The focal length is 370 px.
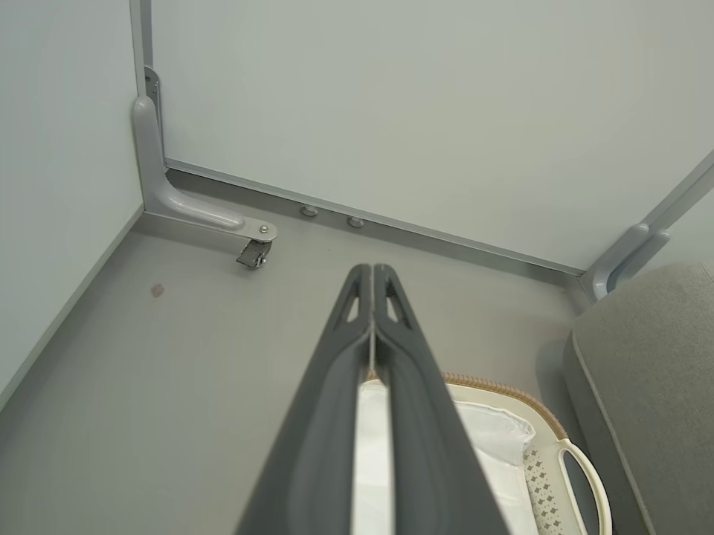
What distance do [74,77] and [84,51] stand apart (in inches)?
1.09

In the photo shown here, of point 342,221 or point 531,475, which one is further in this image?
point 342,221

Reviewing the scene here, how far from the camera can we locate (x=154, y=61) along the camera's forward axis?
52.9 cm

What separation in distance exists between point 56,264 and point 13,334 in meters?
0.081

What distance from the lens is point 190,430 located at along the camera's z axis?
45.2 centimetres

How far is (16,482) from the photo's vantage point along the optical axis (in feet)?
1.202

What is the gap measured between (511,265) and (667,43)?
517 millimetres

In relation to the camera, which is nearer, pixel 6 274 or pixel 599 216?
pixel 6 274

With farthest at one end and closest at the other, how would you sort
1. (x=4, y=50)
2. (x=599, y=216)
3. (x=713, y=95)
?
1. (x=599, y=216)
2. (x=713, y=95)
3. (x=4, y=50)

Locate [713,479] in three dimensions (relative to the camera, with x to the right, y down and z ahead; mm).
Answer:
(385, 231, 365)

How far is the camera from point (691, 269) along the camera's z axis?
47.7 centimetres

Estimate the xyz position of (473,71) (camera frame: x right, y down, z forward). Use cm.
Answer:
(17.9, -30.1, 53.3)

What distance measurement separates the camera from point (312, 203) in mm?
719

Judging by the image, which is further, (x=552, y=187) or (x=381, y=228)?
(x=381, y=228)

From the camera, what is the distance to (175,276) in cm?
59.1

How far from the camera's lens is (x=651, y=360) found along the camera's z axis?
465mm

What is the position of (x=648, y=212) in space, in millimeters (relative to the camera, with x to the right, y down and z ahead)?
(602, -114, 712)

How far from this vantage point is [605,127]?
1.937 ft

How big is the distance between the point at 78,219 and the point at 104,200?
0.055 m

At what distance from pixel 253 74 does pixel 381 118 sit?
212 millimetres

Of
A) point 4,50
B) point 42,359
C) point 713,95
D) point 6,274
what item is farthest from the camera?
point 713,95

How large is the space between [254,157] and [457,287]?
48.7cm

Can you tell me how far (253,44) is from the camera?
0.513 metres
